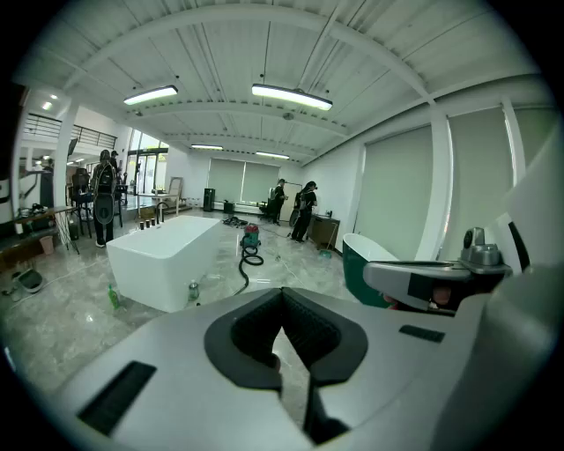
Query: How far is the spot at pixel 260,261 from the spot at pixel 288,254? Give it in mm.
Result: They're about 706 mm apart.
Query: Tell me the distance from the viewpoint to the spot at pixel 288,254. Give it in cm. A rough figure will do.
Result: That's 271 cm.
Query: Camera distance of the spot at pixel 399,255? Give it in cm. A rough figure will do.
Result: 170 cm from the camera.
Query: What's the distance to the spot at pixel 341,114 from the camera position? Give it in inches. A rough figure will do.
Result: Somewhere near 86 in.
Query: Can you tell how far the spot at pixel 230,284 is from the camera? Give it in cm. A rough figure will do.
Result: Roughly 153 cm.
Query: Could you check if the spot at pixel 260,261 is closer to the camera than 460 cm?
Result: yes
